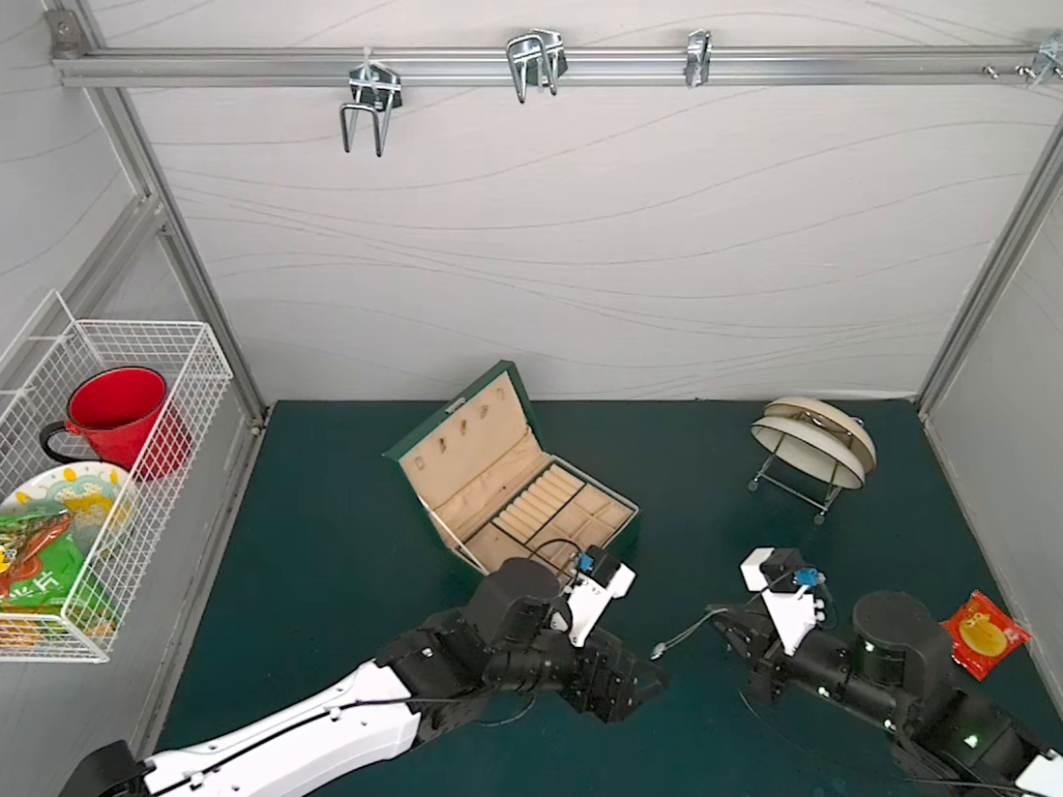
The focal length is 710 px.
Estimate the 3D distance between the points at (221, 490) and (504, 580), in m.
0.789
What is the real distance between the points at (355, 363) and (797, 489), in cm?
75.1
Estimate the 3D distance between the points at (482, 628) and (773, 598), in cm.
25.7
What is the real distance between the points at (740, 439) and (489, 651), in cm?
63.2
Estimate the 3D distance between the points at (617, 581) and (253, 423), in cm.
85.5
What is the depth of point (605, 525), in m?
1.014
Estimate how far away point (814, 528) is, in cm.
108.0
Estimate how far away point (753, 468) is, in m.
1.103
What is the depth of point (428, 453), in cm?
94.3
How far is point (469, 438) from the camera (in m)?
0.983
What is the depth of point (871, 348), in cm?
119.0
